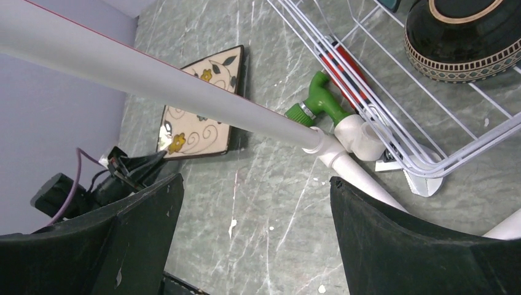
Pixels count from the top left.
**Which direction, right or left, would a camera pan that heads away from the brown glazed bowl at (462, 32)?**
left

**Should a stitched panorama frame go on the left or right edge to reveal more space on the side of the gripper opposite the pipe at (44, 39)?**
right

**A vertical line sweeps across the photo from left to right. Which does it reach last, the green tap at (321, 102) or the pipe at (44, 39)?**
the green tap

